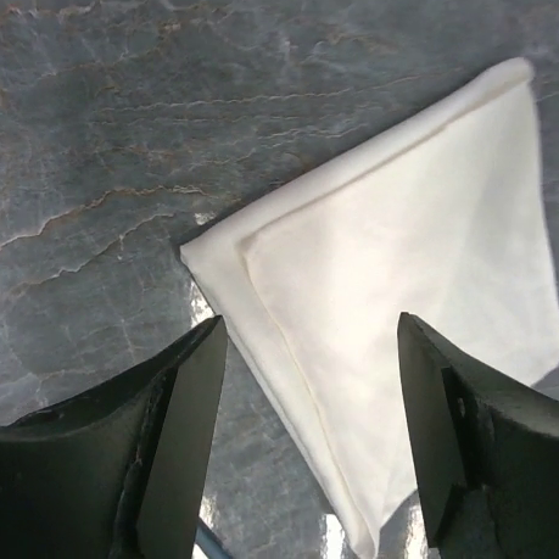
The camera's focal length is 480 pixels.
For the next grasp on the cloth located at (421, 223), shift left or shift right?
right
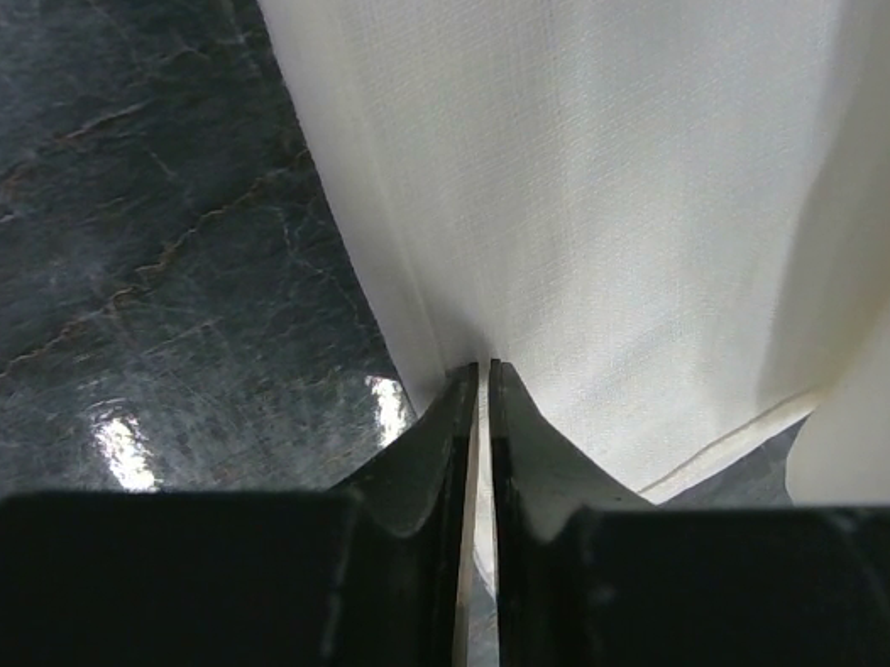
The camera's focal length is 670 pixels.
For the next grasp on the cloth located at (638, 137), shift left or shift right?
right
